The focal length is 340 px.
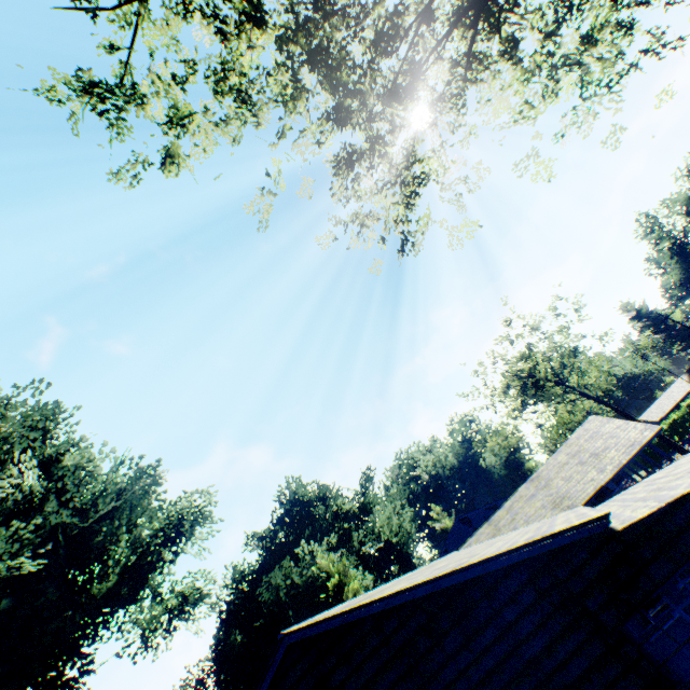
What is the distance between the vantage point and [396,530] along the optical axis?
41.6 meters

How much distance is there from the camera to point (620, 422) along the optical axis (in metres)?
15.8

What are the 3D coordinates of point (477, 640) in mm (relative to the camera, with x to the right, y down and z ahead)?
(2354, 5274, 6148)

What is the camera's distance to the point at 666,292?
77688 mm

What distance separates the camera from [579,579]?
542 cm

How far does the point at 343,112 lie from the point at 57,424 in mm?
30696

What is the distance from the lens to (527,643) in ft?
19.1

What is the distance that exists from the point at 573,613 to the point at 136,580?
1320 inches

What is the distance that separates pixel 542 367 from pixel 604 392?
870 cm

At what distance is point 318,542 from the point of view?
143 ft

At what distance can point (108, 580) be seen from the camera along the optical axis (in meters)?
25.5

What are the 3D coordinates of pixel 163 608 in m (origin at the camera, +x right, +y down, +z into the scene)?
(-13.68, 19.85, 25.98)

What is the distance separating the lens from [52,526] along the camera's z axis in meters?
24.2

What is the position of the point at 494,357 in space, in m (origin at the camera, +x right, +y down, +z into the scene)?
(18.72, 1.55, 43.25)

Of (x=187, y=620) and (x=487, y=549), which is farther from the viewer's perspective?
(x=187, y=620)

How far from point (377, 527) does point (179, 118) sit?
145ft

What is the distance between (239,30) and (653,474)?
1935cm

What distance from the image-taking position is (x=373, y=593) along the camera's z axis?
28.9 feet

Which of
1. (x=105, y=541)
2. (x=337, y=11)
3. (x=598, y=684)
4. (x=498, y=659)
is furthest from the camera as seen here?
(x=105, y=541)

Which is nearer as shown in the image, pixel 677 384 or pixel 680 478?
pixel 680 478

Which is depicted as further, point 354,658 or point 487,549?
point 487,549

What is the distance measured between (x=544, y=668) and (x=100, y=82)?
1549cm

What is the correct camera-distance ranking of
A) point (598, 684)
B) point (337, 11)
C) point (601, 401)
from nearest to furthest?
point (598, 684) → point (337, 11) → point (601, 401)
